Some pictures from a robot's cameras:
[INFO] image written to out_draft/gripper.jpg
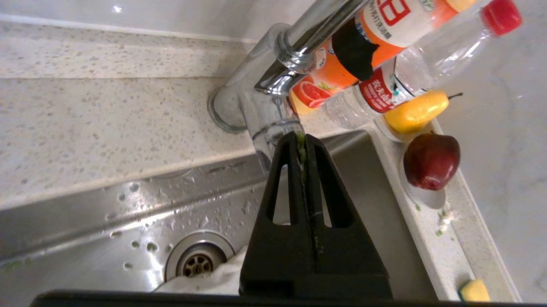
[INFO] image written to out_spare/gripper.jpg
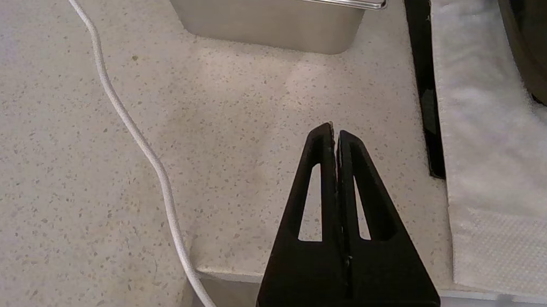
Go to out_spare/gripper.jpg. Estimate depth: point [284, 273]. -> 3.1 inches
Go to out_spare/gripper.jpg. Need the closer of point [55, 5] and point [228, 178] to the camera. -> point [228, 178]
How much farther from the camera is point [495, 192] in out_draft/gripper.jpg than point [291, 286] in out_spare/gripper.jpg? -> 13.9 inches
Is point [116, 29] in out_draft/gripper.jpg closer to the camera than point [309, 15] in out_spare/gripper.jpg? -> yes
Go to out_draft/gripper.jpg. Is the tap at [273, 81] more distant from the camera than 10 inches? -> no
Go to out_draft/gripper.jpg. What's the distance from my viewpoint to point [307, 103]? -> 12.2 inches
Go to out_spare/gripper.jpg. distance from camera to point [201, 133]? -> 13.6 inches
